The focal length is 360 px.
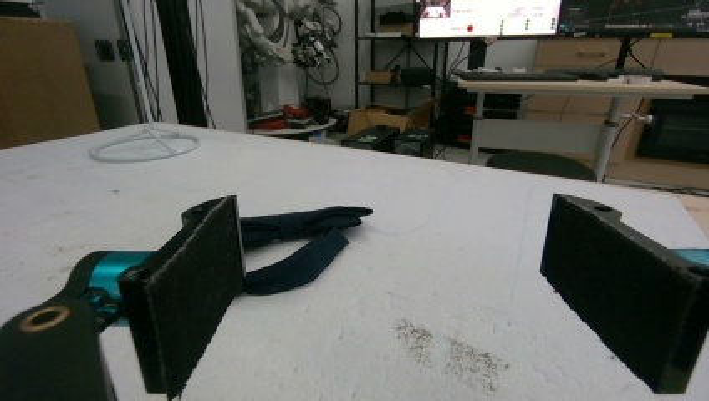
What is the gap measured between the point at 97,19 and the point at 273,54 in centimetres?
120.3

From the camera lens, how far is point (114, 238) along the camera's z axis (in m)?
0.274

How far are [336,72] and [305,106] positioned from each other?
49.0 centimetres

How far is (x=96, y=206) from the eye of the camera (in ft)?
1.076

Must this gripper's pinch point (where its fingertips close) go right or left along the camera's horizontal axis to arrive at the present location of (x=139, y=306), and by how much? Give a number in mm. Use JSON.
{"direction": "left", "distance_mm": 44}

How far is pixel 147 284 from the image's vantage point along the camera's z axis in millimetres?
59

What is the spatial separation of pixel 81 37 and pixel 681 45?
301.5 centimetres

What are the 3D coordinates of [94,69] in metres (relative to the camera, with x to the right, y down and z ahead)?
(-1.552, -0.780, 2.153)

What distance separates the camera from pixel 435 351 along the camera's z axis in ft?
0.568

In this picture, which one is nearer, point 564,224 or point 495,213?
point 564,224

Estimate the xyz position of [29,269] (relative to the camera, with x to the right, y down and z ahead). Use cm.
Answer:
(-21.3, 4.6, 23.6)

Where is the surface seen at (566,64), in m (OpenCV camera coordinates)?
(1.262, -0.809, 2.151)

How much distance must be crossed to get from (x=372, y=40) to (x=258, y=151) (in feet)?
10.688

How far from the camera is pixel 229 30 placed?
2396 millimetres

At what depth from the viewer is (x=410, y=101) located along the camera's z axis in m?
3.374

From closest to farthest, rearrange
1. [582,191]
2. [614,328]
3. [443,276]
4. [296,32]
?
1. [614,328]
2. [443,276]
3. [582,191]
4. [296,32]

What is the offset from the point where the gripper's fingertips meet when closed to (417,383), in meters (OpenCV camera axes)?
(0.018, 0.073, 0.044)

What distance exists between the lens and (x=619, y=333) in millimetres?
74

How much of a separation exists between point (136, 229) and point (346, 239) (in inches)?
6.67

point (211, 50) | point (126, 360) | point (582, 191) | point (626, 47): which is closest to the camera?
point (126, 360)

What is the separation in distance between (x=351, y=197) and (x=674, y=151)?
232.5 centimetres

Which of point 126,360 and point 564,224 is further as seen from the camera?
point 126,360

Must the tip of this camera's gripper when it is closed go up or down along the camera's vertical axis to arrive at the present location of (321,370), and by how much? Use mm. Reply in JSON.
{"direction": "down", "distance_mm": 70}

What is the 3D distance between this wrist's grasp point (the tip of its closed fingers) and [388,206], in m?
0.214

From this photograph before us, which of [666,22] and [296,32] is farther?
[296,32]

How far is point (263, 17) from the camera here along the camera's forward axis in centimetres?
301.2

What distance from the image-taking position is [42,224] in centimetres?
29.6
